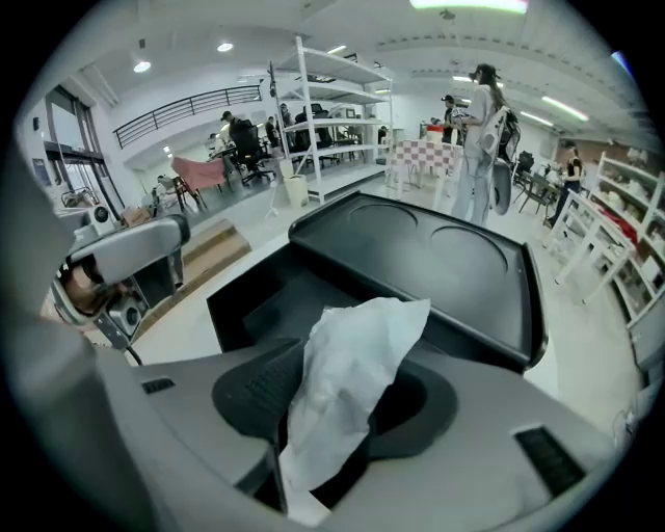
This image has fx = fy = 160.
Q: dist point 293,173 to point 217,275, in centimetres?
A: The direct distance between point 293,173 and point 217,275 works out to 168.6cm.
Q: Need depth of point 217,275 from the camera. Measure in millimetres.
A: In this image, the depth of point 217,275 is roughly 1316mm.
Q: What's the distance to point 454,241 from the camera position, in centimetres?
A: Point 454,241 appears at a camera distance of 14.2cm.
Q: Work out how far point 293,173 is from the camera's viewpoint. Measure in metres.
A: Relative to the camera, point 293,173 sits at a depth of 2.041m.
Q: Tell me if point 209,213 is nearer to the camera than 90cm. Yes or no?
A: no
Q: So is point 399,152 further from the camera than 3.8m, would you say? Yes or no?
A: no
